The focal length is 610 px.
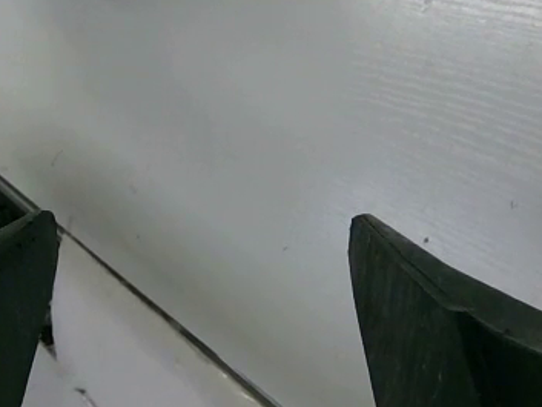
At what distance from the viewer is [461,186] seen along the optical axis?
1.028ft

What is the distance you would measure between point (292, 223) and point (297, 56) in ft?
0.35

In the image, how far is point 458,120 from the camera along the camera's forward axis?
1.010 ft

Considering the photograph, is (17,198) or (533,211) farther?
(17,198)

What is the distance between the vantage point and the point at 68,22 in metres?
0.53

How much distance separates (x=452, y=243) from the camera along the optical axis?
0.32 meters

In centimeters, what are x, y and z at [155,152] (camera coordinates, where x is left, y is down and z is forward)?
(9.2, -4.1, 47.4)

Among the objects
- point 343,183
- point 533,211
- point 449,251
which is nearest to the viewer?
point 533,211

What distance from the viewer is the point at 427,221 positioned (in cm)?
33.0

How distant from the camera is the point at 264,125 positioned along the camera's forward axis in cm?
39.3

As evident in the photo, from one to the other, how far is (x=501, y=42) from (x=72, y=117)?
39.3 cm

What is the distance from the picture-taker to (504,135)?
29.4cm

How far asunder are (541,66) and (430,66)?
5.4cm

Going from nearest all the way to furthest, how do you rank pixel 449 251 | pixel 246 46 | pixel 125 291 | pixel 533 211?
pixel 533 211 < pixel 449 251 < pixel 246 46 < pixel 125 291

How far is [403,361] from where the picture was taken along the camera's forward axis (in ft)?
0.36

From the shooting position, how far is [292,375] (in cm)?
41.6

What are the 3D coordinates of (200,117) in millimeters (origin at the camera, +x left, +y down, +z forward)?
(51, -63, 432)

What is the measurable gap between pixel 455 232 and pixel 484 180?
0.03 m

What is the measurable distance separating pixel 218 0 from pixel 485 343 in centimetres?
36.4

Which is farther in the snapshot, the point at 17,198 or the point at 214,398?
the point at 17,198

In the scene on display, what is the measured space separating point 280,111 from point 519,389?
325mm

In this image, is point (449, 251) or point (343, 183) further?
point (343, 183)

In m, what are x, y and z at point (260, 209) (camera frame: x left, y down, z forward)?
(0.008, 0.003, 0.409)
